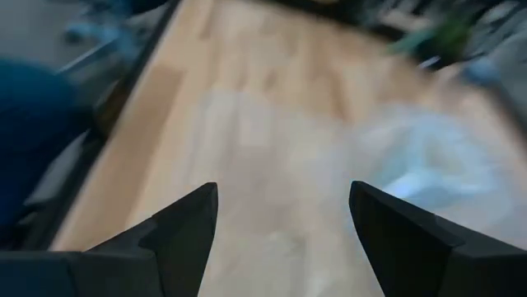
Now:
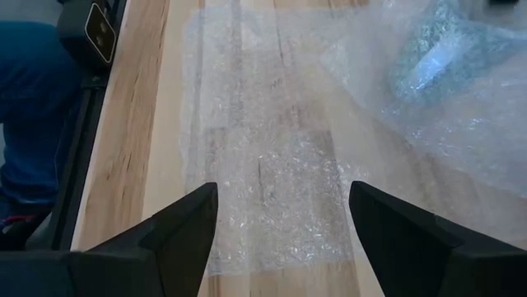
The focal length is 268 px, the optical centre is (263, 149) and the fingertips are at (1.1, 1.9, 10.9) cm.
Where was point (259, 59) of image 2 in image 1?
[252, 153]
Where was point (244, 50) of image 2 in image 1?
[239, 144]
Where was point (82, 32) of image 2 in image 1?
[92, 107]
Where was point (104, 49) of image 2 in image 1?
[105, 122]
